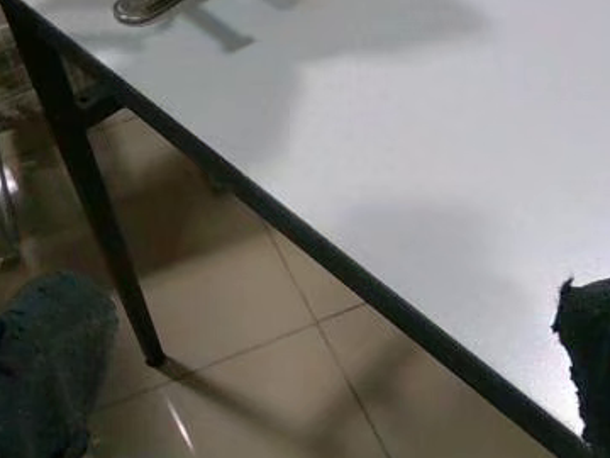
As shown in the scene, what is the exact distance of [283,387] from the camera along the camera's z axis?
0.921m

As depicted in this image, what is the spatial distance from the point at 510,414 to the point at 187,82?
16.7 cm

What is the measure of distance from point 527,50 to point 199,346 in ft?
2.538

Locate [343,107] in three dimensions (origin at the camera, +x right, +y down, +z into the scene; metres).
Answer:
(0.014, -0.045, 0.259)

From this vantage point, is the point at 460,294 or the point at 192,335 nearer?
the point at 460,294

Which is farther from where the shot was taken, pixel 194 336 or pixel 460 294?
pixel 194 336

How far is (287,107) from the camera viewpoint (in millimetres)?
259

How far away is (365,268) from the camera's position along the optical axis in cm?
21.8

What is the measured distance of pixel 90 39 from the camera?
0.285 meters

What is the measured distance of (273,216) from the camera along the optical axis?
235 millimetres

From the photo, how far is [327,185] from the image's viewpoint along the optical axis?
23.9 cm

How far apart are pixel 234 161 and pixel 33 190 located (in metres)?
1.051

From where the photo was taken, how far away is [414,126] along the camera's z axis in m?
0.253

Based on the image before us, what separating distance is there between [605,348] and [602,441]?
12 millimetres

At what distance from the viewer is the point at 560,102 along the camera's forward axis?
254 mm

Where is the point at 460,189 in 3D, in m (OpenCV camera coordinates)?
(0.053, -0.013, 0.236)

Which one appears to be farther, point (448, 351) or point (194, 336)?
point (194, 336)

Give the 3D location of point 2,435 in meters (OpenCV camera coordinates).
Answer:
(-0.030, 0.020, 0.066)

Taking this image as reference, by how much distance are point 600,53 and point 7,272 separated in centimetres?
102.9

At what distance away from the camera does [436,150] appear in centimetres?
24.6

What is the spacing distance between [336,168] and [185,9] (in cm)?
10.7

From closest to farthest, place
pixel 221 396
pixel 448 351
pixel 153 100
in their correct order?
pixel 448 351
pixel 153 100
pixel 221 396

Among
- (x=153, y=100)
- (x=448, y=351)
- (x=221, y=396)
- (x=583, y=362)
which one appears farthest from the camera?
(x=221, y=396)
